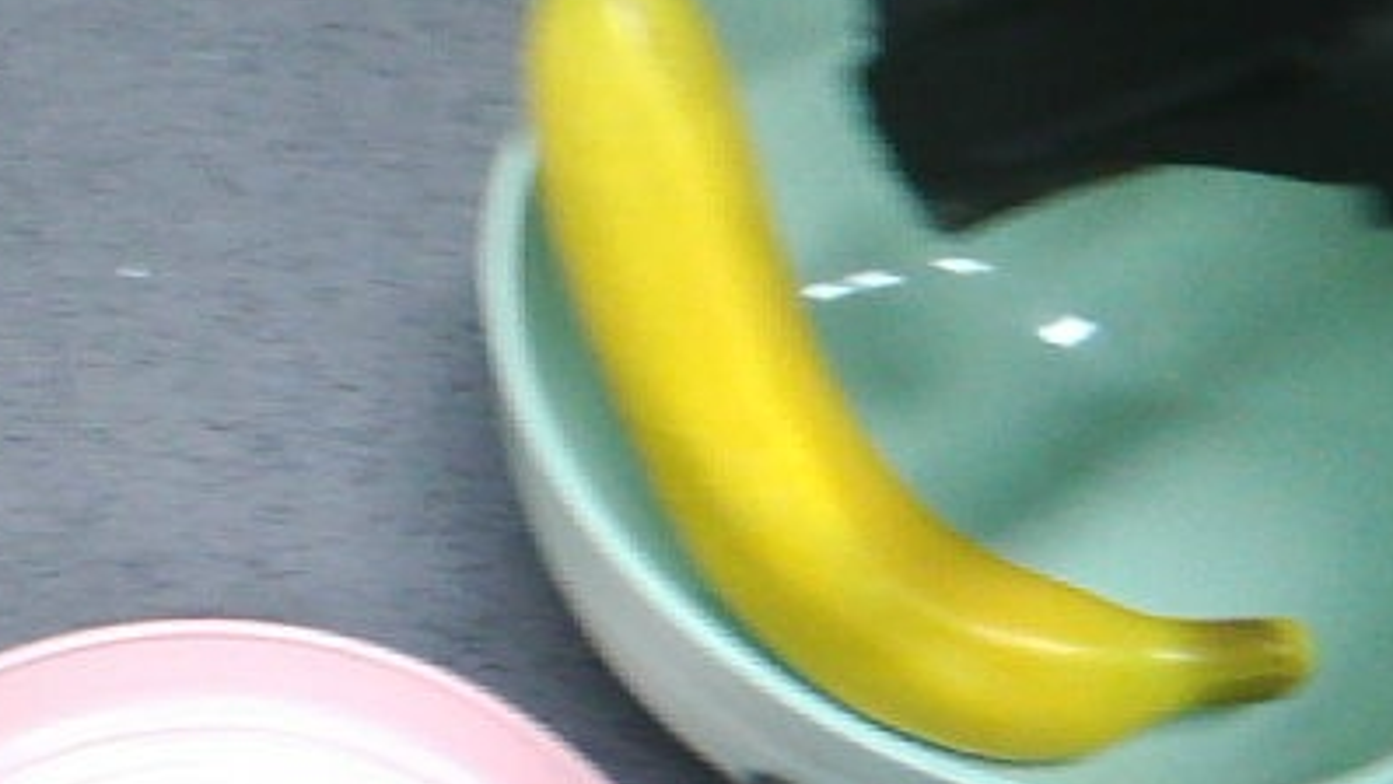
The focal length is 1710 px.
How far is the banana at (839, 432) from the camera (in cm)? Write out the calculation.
Physical span ≈ 16.4 cm
Edges: (530, 108), (1126, 734)
Span in the image = √((1126 − 530)² + (734 − 108)²) = 864 px
Depth = focal length × physical span ÷ span in the image = 1710 × 16.4 ÷ 864 = 32.5 cm
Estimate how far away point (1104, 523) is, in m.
0.381
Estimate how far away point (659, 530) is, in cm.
36.3
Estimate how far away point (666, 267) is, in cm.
30.6
